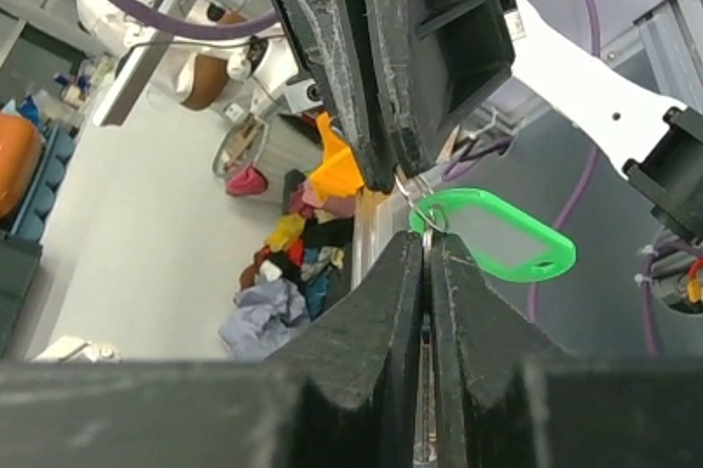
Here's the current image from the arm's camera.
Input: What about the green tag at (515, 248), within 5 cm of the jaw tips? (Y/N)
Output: Y
